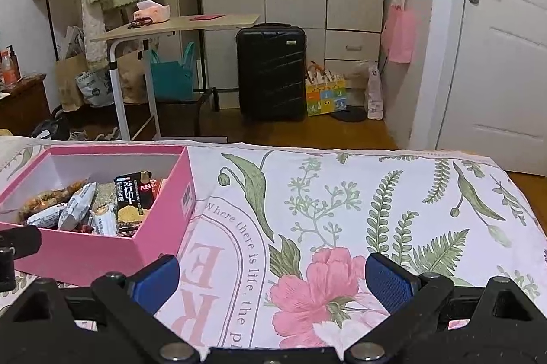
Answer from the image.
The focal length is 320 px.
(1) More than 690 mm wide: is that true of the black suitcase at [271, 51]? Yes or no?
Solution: no
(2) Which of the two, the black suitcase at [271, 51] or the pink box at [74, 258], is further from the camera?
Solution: the black suitcase
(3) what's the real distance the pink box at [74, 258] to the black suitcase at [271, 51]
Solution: around 1490 mm
